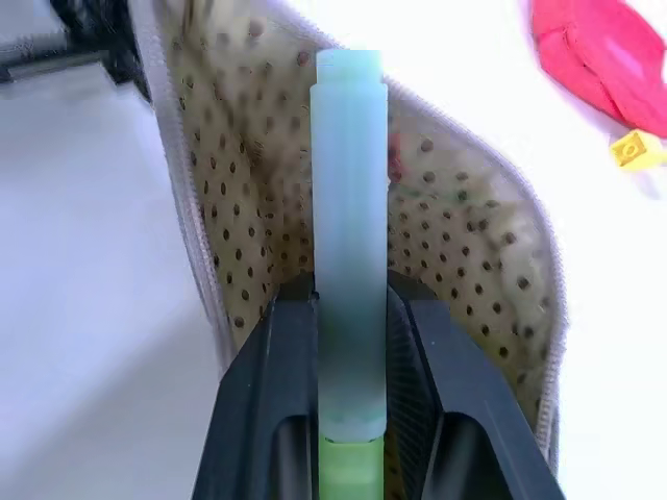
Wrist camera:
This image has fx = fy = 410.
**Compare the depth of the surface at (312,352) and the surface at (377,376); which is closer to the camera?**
the surface at (312,352)

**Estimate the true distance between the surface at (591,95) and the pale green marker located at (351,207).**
19.9 inches

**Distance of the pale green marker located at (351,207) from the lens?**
3.3 inches

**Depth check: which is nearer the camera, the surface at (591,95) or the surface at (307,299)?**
the surface at (307,299)

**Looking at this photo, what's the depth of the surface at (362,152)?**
3.3 inches

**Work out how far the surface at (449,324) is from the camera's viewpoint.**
2.8 inches

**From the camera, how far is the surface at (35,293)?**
6.7 inches

